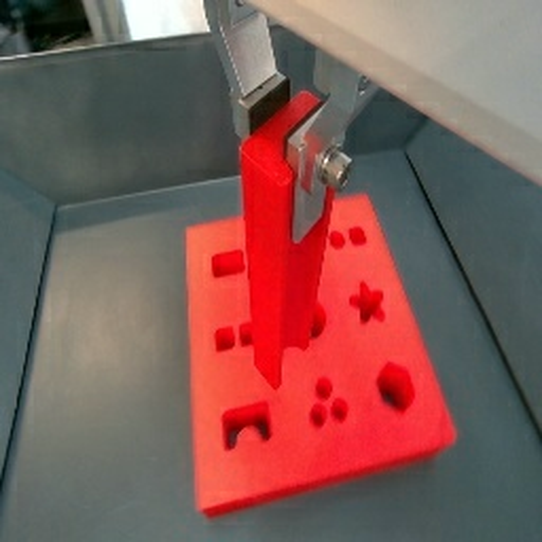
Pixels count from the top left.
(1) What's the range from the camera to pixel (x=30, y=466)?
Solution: about 32.3 cm
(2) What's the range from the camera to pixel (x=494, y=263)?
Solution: about 38.7 cm
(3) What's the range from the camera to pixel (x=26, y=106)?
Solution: about 40.1 cm
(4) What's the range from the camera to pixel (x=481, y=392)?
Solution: about 35.6 cm
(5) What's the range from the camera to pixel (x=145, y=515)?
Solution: about 30.6 cm
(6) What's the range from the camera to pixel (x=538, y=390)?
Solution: about 33.7 cm
